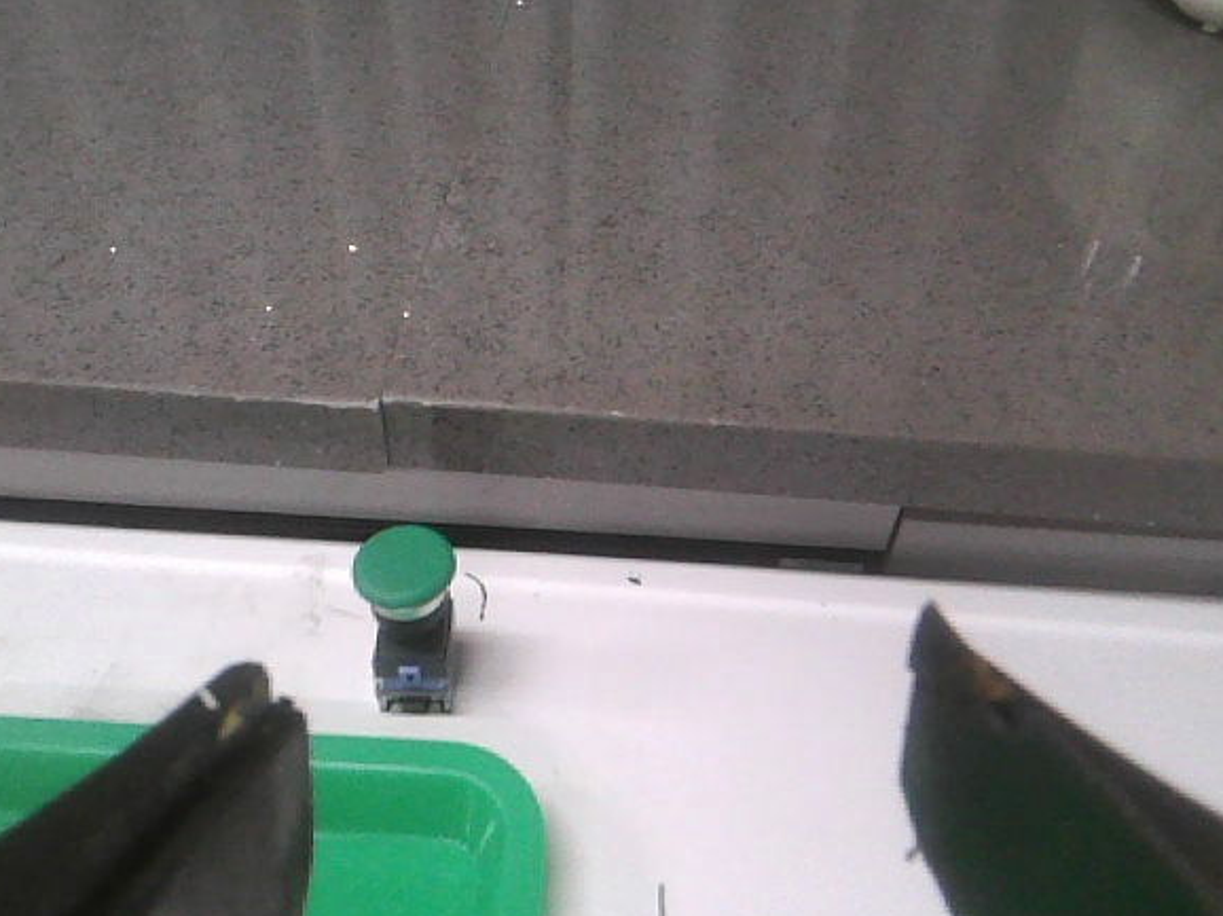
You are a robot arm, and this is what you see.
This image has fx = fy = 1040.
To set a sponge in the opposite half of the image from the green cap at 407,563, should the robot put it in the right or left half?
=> right
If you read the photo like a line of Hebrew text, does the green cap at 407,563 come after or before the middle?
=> after
